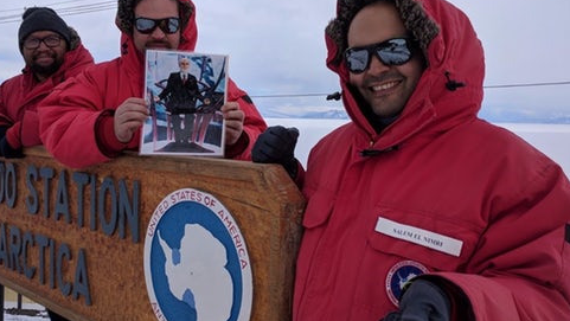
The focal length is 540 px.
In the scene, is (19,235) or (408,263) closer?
(408,263)

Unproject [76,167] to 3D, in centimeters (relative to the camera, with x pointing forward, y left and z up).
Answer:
(227, 88, -3)

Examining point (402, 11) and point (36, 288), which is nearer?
point (402, 11)

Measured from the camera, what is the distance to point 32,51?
301 centimetres

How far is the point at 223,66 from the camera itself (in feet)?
6.40

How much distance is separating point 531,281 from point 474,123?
44 centimetres

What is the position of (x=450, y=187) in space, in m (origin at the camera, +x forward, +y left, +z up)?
(1.35, -0.41, -0.07)

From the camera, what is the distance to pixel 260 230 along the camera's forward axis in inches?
67.4

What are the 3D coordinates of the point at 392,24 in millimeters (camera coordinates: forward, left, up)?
(1544, -304, 384)

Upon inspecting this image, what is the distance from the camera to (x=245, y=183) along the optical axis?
1743 mm

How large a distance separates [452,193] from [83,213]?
5.75 ft

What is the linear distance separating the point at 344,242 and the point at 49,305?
192 cm

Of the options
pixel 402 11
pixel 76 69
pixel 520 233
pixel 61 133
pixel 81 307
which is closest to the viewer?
pixel 520 233

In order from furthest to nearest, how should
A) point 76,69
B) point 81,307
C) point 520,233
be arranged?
point 76,69
point 81,307
point 520,233

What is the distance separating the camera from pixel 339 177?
1.61 metres

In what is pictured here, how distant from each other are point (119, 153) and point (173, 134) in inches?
13.8

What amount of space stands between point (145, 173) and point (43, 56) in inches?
52.8

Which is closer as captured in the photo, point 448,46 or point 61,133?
point 448,46

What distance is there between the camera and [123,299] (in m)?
2.29

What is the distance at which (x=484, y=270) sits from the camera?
1284mm

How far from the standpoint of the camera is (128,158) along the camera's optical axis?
220 centimetres

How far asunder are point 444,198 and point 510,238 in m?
0.18

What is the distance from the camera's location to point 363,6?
1646 mm
